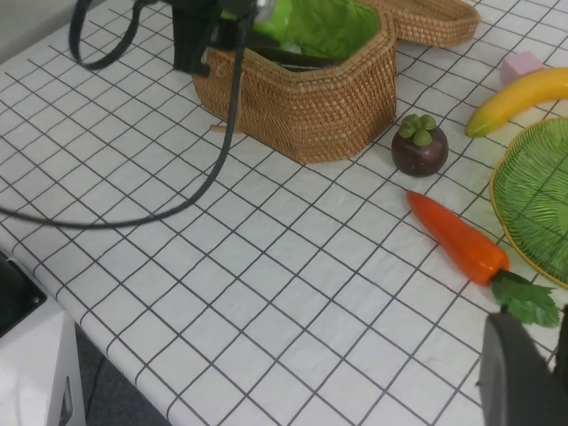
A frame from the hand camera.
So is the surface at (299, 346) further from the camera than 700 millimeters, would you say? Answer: No
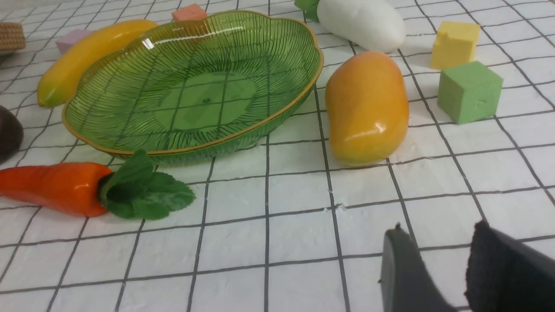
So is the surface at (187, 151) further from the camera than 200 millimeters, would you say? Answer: Yes
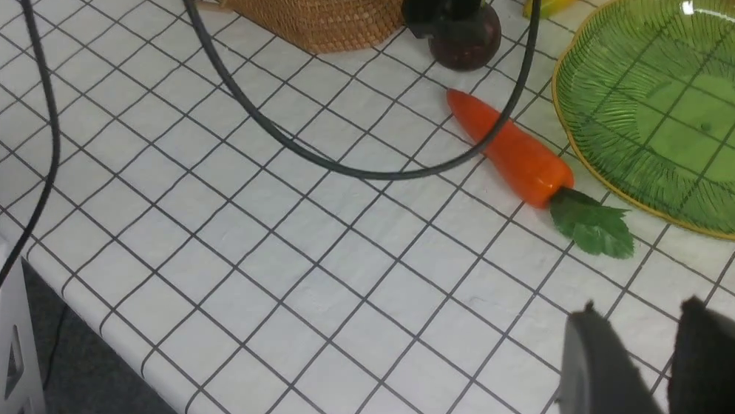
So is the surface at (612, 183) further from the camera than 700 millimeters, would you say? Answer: No
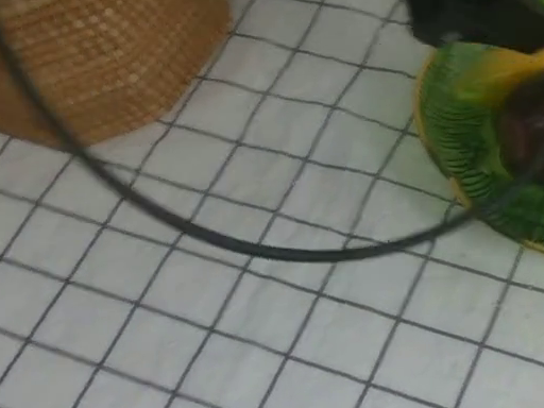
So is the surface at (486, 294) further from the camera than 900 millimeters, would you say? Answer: No
